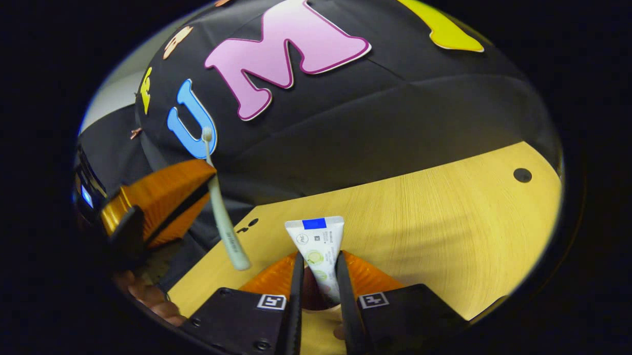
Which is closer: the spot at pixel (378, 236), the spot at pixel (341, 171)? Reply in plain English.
Looking at the spot at pixel (378, 236) and the spot at pixel (341, 171), the camera sits closer to the spot at pixel (378, 236).
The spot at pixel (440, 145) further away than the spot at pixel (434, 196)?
Yes
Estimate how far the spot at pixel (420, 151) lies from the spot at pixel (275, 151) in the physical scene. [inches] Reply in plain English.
The actual distance between the spot at pixel (275, 151) and the spot at pixel (420, 151) is close to 14.6in.
